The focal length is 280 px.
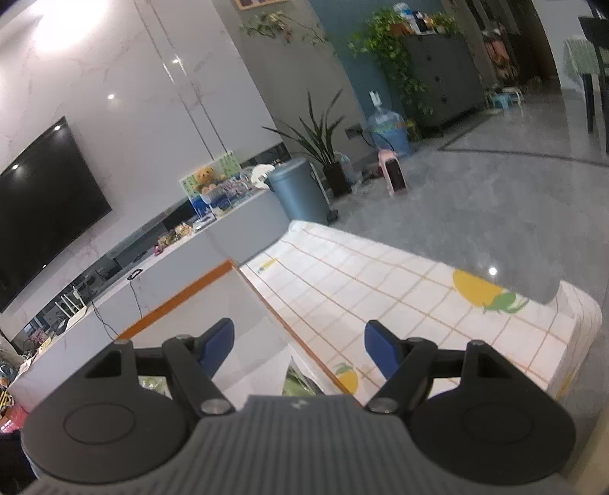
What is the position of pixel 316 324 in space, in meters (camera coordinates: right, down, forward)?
(0.020, 0.091, 0.374)

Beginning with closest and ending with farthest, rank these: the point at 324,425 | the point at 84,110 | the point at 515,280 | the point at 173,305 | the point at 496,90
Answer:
the point at 324,425 → the point at 173,305 → the point at 515,280 → the point at 84,110 → the point at 496,90

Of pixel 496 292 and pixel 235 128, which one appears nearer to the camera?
pixel 496 292

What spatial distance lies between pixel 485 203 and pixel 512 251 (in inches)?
14.74

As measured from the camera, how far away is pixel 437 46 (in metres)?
1.86

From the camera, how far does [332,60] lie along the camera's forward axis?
1799mm

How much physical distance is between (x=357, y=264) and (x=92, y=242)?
167.8 cm

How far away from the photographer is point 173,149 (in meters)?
1.52

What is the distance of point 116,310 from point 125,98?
1.26 metres

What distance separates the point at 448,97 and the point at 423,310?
101.54 inches

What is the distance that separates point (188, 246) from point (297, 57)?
4.953 feet

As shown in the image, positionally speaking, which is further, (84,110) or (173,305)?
(84,110)

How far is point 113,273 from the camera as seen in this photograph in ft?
5.06

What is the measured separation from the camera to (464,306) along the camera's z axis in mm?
284

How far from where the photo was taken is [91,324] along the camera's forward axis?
1.28 metres

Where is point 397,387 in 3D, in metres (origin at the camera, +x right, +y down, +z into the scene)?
(0.024, 0.033, 0.063)

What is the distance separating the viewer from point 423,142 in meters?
2.19

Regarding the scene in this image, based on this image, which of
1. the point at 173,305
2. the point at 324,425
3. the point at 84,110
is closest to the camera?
the point at 324,425

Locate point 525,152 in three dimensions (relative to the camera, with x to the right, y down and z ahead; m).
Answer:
(1.408, -0.648, 1.290)

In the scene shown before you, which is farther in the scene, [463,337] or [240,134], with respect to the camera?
[240,134]

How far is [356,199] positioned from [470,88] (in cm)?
200.6

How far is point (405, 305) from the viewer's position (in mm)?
332

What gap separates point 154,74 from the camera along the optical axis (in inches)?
51.70
